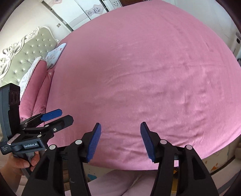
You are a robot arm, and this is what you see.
more distant of the pink bed sheet near [143, 67] / pixel [185, 143]: pink bed sheet near [143, 67]
closest to lens, pixel [128, 61] or the patterned pillow near [55, 55]: pixel [128, 61]
distance the patterned pillow near [55, 55] to the pink bed sheet near [143, 67] (m): 1.201
